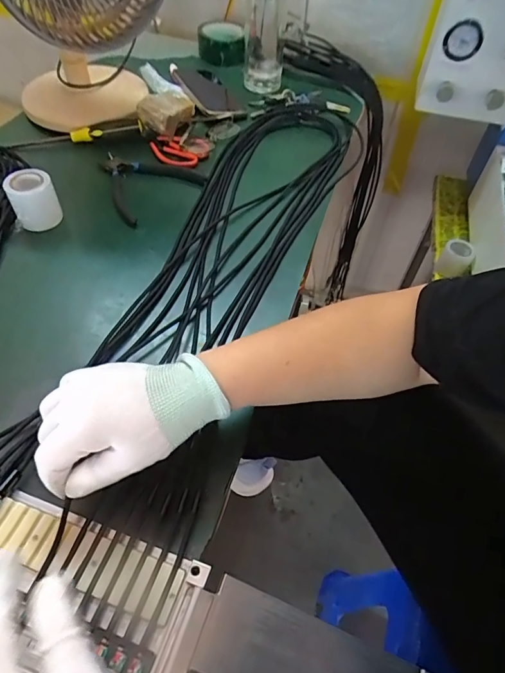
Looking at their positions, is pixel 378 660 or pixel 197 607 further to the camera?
pixel 378 660

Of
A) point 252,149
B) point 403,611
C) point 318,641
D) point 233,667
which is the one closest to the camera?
point 233,667

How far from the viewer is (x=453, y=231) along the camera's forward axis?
0.85 metres

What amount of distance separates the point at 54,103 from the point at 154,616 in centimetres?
72.2

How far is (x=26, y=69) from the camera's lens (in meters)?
1.28

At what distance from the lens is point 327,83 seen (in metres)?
0.78

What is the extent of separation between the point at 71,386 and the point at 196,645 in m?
0.19

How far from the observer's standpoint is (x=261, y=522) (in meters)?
1.11

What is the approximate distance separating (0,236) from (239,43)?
1.934 feet

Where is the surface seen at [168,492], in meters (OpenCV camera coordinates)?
(-0.065, 0.121, 0.334)

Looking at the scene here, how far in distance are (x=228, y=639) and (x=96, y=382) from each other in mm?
192

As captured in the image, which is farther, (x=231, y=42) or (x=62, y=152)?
(x=231, y=42)

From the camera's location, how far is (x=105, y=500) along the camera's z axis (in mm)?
328

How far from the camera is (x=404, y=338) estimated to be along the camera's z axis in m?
0.34

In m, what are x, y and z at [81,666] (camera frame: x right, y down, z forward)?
(-0.089, 0.171, 0.223)

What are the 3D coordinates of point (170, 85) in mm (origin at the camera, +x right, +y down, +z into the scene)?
(-138, -423, 727)

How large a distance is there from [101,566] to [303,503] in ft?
3.04

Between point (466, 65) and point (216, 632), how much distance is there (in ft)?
2.83

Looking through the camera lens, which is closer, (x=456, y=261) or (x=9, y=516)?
(x=9, y=516)

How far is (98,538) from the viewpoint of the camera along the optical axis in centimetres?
30.9

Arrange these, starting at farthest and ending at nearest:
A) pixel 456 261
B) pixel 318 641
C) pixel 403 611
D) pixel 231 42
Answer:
1. pixel 231 42
2. pixel 456 261
3. pixel 403 611
4. pixel 318 641

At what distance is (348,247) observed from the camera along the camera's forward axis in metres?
1.02

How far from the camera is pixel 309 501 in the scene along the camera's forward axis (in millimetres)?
1151
